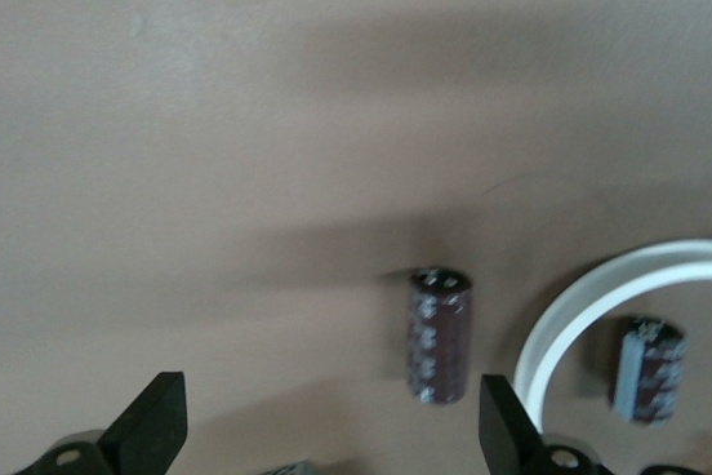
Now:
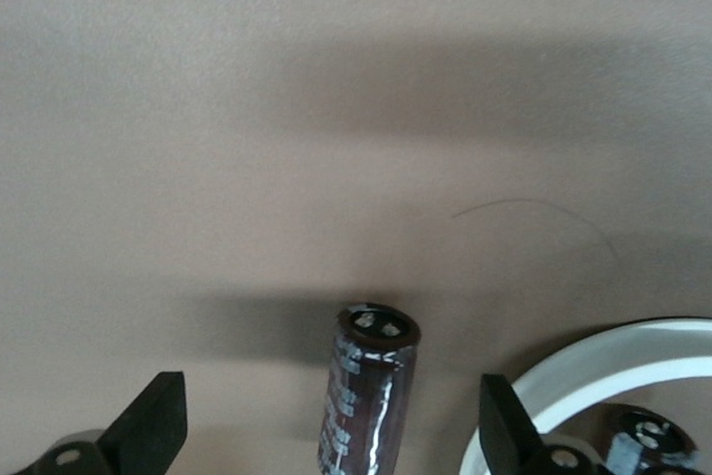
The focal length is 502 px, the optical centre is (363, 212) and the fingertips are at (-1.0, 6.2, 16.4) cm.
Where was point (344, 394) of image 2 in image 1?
[424, 332]
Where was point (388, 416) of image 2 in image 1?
[458, 344]
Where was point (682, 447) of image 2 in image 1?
[677, 333]
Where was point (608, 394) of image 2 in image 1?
[613, 303]
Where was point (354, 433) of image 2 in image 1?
[435, 359]
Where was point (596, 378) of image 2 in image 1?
[604, 294]
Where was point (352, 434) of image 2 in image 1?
[434, 360]
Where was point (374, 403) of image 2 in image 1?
[447, 336]
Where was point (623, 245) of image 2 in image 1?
[610, 196]
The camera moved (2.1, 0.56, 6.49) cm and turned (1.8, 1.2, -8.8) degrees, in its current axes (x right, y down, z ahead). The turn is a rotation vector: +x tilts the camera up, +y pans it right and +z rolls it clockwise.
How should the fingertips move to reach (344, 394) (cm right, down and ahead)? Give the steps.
Same point in image 1: (424, 332)
Lens distortion: small
With the camera's turn undone = (424, 332) rotated by (-1.8, -1.2, 8.8) degrees = (393, 356)
Disparity in x = 393 - 344 = 49 px
Pixels from centre = 393 - 363 = 30 px
Depth = (focal length * move right - pixels from centre * move ahead) / disparity = (502 * 2.1 - 30 * 6.49) / 49 = (1054.2 - 194.7) / 49 = 859.5 / 49 = 17.5 cm
Right of the camera = (x - centre x) * depth / focal length = (344 - 363) * 17.5 / 502 = -0.7 cm
Down from the camera = (y - centre y) * depth / focal length = (394 - 212) * 17.5 / 502 = 6.3 cm
Offset = (right, down, depth) - fingertips = (-0.7, 6.3, 17.5) - (-1.0, 6.2, 16.4) = (0.3, 0.1, 1.1) cm
Is that point where the fingertips would close? maybe
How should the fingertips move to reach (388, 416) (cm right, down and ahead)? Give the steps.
Same point in image 1: (458, 344)
Lens distortion: small
With the camera's turn undone = (458, 344) rotated by (-1.8, -1.2, 8.8) degrees = (425, 373)
Disparity in y = 373 - 416 = -43 px
Pixels from centre = 373 - 212 = 161 px
Depth = (focal length * move down - pixels from centre * move ahead) / disparity = (502 * 0.56 - 161 * 6.49) / (-43) = (281.12 - 1044.89) / (-43) = -763.77 / (-43) = 17.8 cm
Right of the camera = (x - centre x) * depth / focal length = (388 - 363) * 17.8 / 502 = 0.9 cm
Down from the camera = (y - centre y) * depth / focal length = (416 - 212) * 17.8 / 502 = 7.2 cm
Offset = (right, down, depth) - fingertips = (0.9, 7.2, 17.8) - (-1.0, 6.2, 16.4) = (1.9, 1.0, 1.4) cm
Is that point where the fingertips would close? maybe
